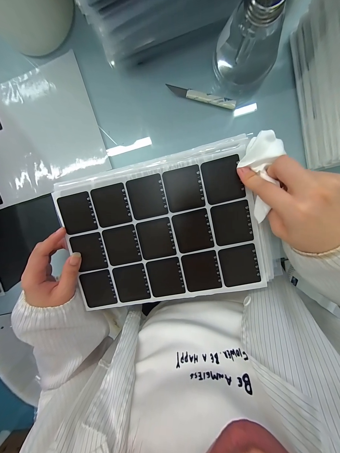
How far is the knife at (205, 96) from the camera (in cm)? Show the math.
Opposite edges: (168, 88), (236, 105)
Physical size across the view ≈ 10.7 cm
Size in pixels = √((236 − 168)² + (105 − 88)²) = 70 px
Focal length ≈ 160 px
Distance = focal length × physical size ÷ size in pixels = 160 × 10.7 ÷ 70 = 24.5 cm
